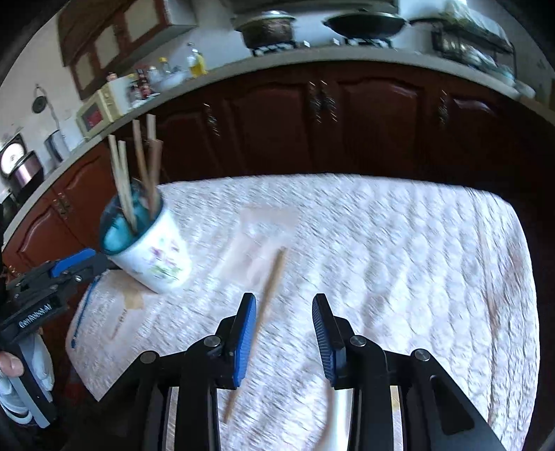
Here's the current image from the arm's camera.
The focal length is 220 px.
Pixel column 363, row 118 is how far from the camera?
0.630 m
Pixel column 206, row 346 is how far from the camera?
0.069 m
Pixel column 180, row 97 is how far from the camera?
0.699 m
Pixel column 370, row 230 is how far from the camera?
0.280 m
Pixel column 407, row 241 is how far from the camera?
0.255 m
